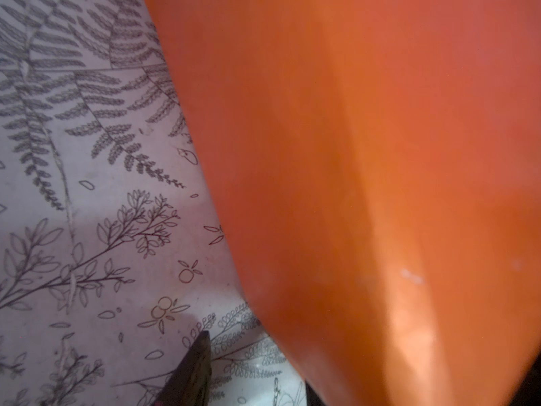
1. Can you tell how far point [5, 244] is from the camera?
7.2 centimeters
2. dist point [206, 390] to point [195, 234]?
5.5 centimeters
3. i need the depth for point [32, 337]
7.2 centimeters
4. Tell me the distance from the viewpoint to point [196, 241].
9.8 centimeters
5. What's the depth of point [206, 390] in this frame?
8.0 centimeters
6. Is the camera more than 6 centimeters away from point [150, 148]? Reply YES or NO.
YES
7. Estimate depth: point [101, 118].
8.8 centimeters
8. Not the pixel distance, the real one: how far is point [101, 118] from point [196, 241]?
5.9 centimeters
